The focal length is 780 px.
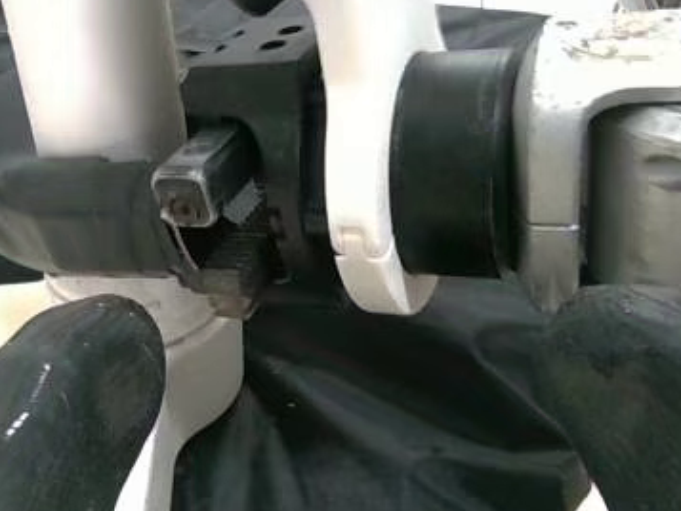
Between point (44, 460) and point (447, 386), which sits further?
point (447, 386)

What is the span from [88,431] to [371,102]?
0.252ft

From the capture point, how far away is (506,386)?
0.231 metres

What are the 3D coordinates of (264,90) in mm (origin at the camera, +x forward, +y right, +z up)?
(139, -14, 30)

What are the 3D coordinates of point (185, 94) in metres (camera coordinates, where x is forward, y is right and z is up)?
(0.149, -0.030, 0.031)

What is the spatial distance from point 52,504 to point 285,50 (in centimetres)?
9.8

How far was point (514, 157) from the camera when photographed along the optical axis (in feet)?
0.426

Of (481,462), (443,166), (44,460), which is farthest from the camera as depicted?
(481,462)

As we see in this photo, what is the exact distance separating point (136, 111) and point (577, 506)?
14.7 cm

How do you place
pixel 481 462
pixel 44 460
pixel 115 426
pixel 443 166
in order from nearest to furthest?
1. pixel 44 460
2. pixel 115 426
3. pixel 443 166
4. pixel 481 462

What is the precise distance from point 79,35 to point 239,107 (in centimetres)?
3.5

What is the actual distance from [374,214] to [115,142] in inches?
2.34

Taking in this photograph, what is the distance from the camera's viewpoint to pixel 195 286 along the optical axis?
14.8 cm

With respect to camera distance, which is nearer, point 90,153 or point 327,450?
point 90,153

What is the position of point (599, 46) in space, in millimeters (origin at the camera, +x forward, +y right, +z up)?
(131, 42, 34)

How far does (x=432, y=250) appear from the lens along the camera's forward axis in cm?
13.7

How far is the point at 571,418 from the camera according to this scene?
94 millimetres

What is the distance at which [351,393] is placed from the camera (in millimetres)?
227

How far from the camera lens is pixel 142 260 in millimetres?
148

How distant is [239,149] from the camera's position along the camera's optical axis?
0.141 m

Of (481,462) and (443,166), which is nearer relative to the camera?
(443,166)

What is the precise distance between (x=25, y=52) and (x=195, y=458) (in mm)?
113

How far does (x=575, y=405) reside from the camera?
0.304 feet
